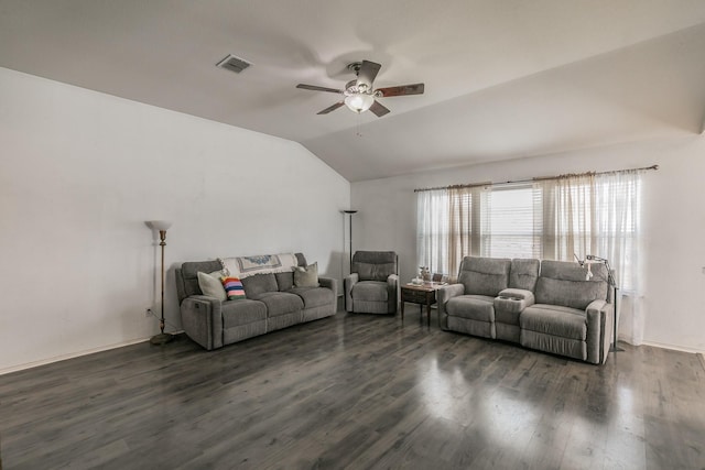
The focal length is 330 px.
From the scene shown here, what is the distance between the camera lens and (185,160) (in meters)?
4.47

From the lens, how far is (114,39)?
2.69 meters

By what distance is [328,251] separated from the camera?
6.54 meters

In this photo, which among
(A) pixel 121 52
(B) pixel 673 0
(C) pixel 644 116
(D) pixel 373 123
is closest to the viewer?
(B) pixel 673 0

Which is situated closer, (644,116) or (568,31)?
(568,31)

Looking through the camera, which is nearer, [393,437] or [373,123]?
[393,437]

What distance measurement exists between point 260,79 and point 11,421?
3446mm

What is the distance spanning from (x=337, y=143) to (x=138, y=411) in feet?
14.7

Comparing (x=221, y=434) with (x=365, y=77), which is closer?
(x=221, y=434)

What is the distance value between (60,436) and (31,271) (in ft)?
6.48

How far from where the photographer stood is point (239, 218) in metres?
5.07

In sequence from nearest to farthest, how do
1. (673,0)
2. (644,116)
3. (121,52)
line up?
(673,0)
(121,52)
(644,116)

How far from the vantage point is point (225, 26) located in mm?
2520

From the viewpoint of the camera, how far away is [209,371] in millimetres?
3188

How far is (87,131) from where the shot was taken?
3654 millimetres

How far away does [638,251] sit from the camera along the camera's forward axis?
3.91 meters

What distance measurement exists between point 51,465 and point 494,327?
404 cm

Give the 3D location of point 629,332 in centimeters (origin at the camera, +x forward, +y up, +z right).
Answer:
(396, -118, 333)

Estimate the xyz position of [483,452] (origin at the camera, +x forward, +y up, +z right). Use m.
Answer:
(2.01, -1.33, 0.80)

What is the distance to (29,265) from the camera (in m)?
3.30

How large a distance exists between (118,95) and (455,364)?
188 inches

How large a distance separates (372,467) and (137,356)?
2991mm

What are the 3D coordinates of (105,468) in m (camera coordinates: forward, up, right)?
(1.88, -1.34, -1.41)
